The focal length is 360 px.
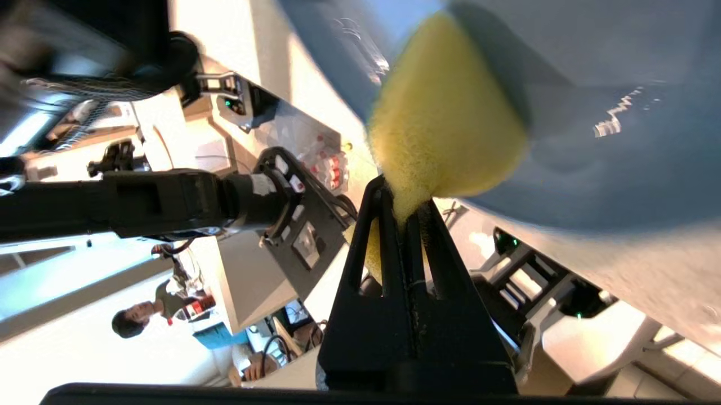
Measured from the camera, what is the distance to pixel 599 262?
0.737ft

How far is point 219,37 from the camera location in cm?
54.7

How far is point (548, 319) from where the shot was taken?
1054mm

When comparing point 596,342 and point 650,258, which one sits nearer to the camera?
point 650,258

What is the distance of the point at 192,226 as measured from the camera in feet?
1.431

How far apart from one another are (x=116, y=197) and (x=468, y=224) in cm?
95.6

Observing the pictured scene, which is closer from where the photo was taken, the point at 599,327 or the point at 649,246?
the point at 649,246

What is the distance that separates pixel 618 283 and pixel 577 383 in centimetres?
105.0

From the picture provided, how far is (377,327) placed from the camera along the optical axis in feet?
0.266

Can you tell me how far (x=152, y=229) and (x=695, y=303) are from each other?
467 mm

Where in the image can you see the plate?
[620,112]

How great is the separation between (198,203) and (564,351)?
3.450ft

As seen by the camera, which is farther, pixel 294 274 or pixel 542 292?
pixel 542 292

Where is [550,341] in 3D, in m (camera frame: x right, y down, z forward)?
(0.548, 0.398, 1.045)

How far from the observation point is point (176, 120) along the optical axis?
98.7 cm

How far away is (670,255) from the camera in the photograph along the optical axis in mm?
194

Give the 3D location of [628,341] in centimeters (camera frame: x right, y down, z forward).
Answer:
(65.0, 33.3, 87.1)

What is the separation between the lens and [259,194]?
1.700 feet
